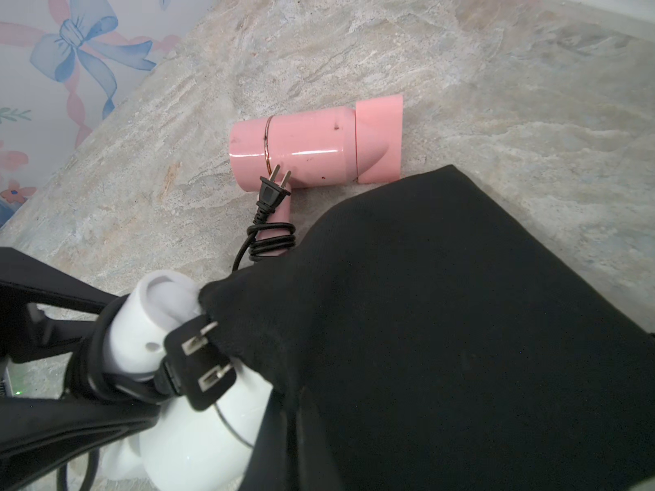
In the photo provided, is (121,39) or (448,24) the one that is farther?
(121,39)

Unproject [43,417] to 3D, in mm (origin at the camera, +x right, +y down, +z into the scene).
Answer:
(-107, 61, 91)

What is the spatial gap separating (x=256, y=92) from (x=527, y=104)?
0.283m

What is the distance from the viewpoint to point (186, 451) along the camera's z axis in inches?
4.64

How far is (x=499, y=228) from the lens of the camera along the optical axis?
222 mm

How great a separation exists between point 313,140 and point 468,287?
0.509 ft

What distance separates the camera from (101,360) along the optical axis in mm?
108

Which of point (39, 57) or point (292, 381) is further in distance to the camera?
point (39, 57)

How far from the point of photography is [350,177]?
23.5 centimetres

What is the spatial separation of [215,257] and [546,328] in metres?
0.276

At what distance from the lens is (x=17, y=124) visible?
1.228 feet

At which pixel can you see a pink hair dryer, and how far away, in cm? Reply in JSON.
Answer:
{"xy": [302, 148], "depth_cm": 22.5}

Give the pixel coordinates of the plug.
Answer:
(199, 362)

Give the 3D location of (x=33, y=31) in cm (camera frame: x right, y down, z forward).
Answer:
(-41.3, -28.2, 33.8)

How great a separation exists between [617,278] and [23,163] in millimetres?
749

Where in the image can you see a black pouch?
(451, 318)

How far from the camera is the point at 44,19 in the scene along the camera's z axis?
13.35 inches

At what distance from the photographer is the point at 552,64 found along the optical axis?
27.7 centimetres

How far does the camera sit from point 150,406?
0.120 metres

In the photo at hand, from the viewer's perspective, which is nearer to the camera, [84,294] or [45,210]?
[84,294]
